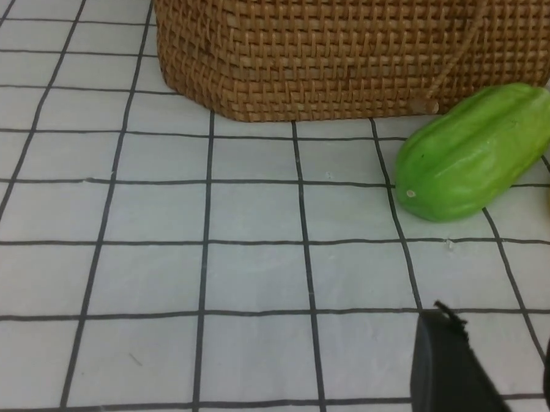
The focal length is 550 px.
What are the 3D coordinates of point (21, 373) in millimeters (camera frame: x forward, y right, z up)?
(211, -95, -63)

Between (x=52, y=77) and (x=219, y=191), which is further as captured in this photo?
(x=52, y=77)

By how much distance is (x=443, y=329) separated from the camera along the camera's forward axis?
102 mm

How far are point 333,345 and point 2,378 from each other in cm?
12.7

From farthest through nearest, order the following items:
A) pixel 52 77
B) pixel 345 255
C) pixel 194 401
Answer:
pixel 52 77
pixel 345 255
pixel 194 401

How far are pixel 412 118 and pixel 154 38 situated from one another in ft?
0.607

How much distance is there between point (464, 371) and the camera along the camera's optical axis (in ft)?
0.288

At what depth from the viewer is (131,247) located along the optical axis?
0.841 ft

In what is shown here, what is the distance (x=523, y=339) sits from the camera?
0.768 feet

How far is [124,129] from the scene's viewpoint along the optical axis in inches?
12.48

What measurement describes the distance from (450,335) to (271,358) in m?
0.132

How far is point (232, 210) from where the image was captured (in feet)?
0.909

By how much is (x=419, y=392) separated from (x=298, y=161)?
212mm

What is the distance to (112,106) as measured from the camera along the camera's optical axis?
13.02 inches

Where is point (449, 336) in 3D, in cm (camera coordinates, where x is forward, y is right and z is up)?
(9.9, 3.2, -2.4)

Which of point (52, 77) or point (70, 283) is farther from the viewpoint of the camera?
point (52, 77)

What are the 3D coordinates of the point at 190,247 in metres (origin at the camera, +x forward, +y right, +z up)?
(0.258, -0.039, -0.019)

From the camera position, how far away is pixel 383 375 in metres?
0.219

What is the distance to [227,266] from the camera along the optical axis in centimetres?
25.1

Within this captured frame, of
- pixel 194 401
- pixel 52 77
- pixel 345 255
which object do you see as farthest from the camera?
pixel 52 77

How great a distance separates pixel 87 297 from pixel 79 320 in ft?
0.037

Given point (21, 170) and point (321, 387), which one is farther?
point (21, 170)

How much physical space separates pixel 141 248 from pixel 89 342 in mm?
51
